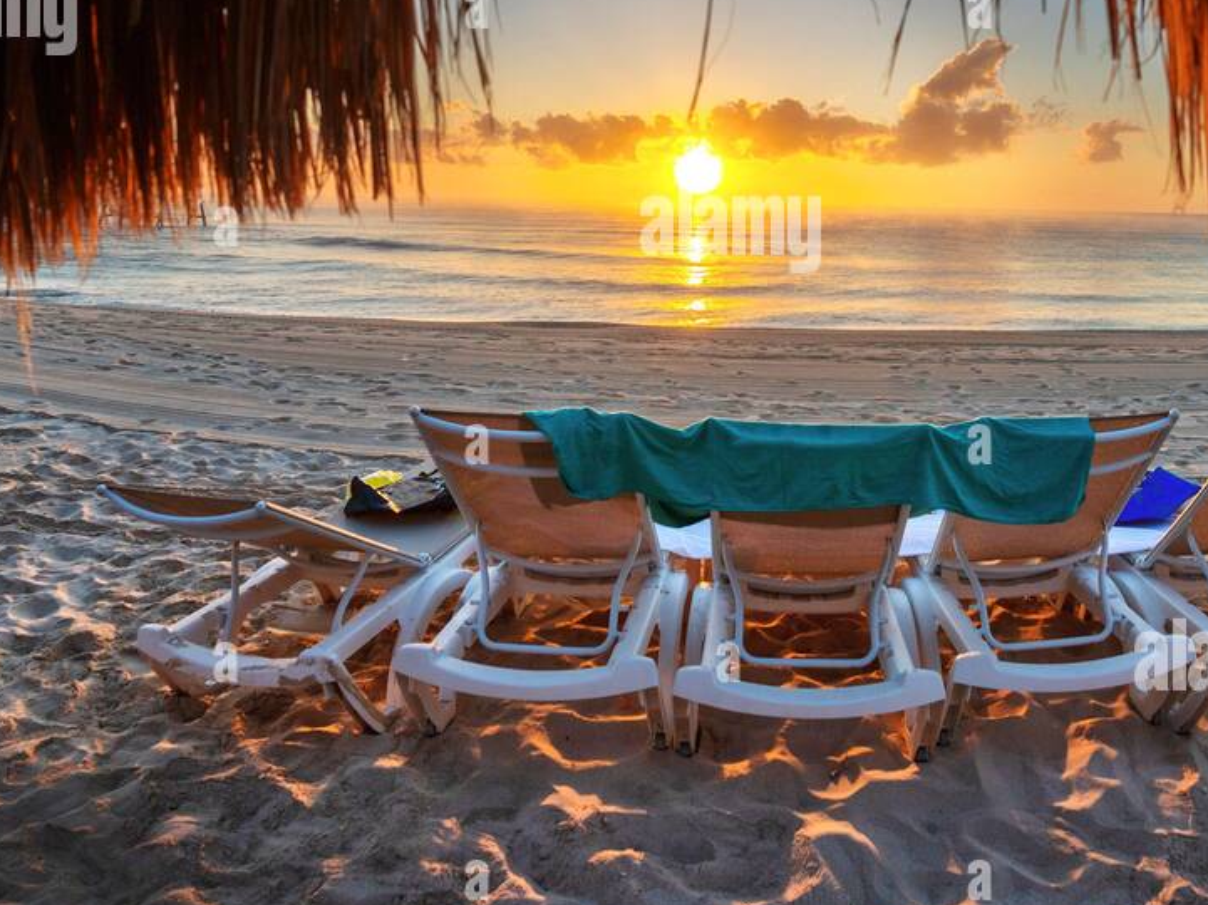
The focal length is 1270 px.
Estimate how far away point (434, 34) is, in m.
1.153
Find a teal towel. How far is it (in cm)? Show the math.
Pixel: (823, 465)
Endpoints: (557, 456), (1088, 468)
Span in the image = √((1088 - 557)² + (468 - 456)²) = 531 px
Physical span ≈ 137.9 cm
Depth = focal length · physical span / span in the image = 1270 · 137.9 / 531 = 329.8 cm
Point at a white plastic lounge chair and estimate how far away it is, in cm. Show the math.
Pixel: (292, 562)
Endpoints: (148, 624), (426, 615)
Span in the image = √((426 - 148)² + (624 - 615)²) = 278 px
Physical span ≈ 74.5 cm
Depth = focal length · physical span / span in the image = 1270 · 74.5 / 278 = 340.3 cm
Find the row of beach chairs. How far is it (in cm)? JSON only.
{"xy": [789, 574], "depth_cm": 349.8}
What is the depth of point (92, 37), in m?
1.114
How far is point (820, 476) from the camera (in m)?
3.238
